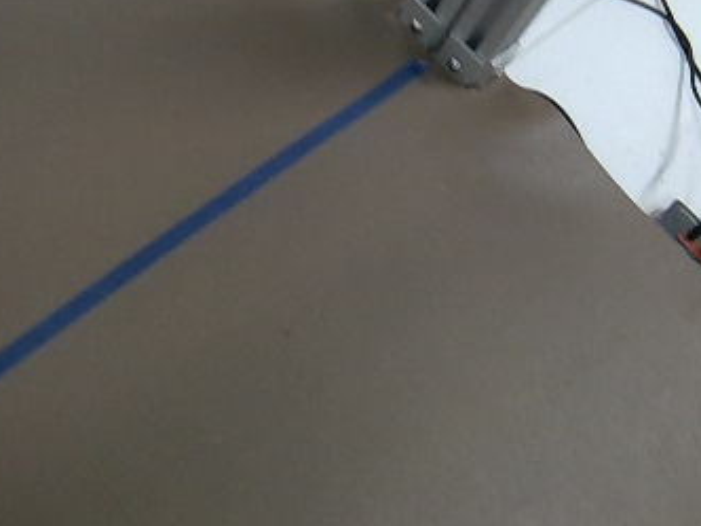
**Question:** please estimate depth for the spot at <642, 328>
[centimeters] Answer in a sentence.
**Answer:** The spot at <642, 328> appears at a camera distance of 55.5 centimeters.

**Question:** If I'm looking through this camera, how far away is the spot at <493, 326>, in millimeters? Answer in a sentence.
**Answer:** In this image, the depth of the spot at <493, 326> is roughly 526 millimeters.

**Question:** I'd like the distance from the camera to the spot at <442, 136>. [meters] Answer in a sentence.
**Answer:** Along the camera's viewing axis, the spot at <442, 136> is 0.571 meters out.

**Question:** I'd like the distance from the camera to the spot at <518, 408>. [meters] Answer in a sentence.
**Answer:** Seen from the camera, the spot at <518, 408> lies at a depth of 0.510 meters.

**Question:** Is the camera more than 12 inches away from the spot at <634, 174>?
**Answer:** Yes

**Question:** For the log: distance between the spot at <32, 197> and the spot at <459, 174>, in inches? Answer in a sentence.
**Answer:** The estimated distance from the spot at <459, 174> to the spot at <32, 197> is 9.3 inches.

